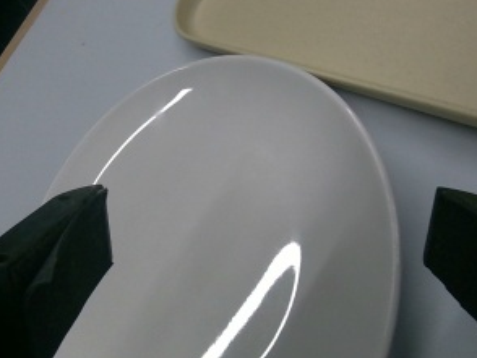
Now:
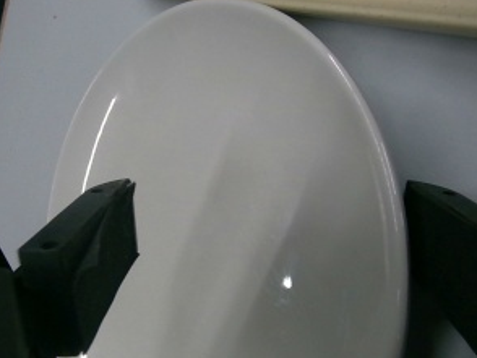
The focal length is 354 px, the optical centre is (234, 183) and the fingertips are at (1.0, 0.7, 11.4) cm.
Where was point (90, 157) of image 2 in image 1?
[97, 175]
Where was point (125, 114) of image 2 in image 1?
[139, 140]
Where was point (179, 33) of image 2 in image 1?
[215, 76]
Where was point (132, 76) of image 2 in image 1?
[157, 108]
